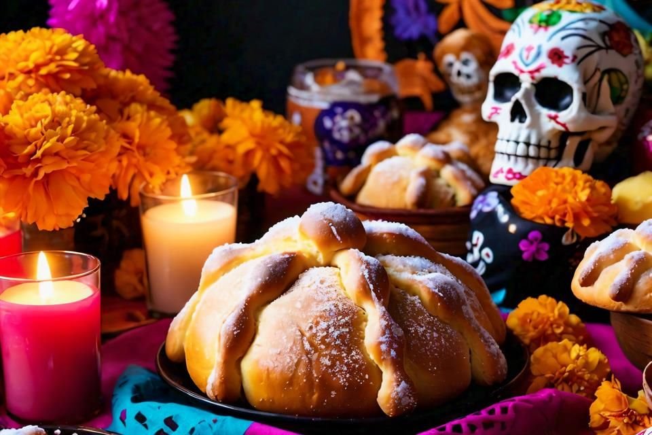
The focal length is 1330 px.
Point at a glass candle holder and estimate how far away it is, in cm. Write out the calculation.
Position in the image: (185, 234)
Opposite edges: (153, 314), (209, 172)
Size in pixels = √((209 - 153)² + (314 - 172)²) = 153 px
Actual size ≈ 11.5 cm
Depth = focal length · actual size / size in pixels = 1330 · 11.5 / 153 = 100.0 cm
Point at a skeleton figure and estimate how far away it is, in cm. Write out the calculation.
Position in the image: (468, 92)
Opposite edges: (462, 28), (485, 177)
Size in pixels = √((485 - 462)² + (177 - 28)²) = 151 px
Actual size ≈ 13.9 cm
Depth = focal length · actual size / size in pixels = 1330 · 13.9 / 151 = 122.4 cm
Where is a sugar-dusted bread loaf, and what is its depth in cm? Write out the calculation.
Position in the image: (337, 319)
Opposite edges: (174, 319), (502, 322)
Size in pixels = √((502 - 174)² + (322 - 319)²) = 328 px
Actual size ≈ 19.8 cm
Depth = focal length · actual size / size in pixels = 1330 · 19.8 / 328 = 80.3 cm
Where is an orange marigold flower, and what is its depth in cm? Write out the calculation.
Position in the image: (566, 200)
Opposite edges: (513, 187), (616, 213)
Size in pixels = √((616 - 513)² + (213 - 187)²) = 106 px
Actual size ≈ 7.8 cm
Depth = focal length · actual size / size in pixels = 1330 · 7.8 / 106 = 97.9 cm
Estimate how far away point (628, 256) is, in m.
0.84
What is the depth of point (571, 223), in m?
0.97
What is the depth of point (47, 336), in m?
0.83
